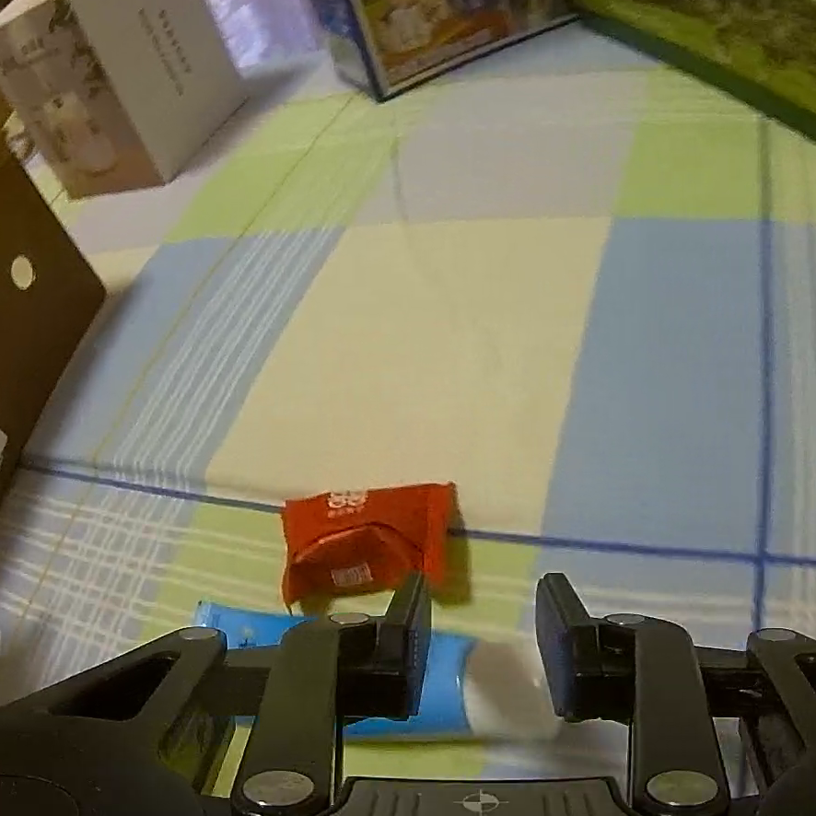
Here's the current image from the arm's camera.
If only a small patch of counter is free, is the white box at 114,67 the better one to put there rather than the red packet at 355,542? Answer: no
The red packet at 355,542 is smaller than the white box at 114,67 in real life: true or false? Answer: true
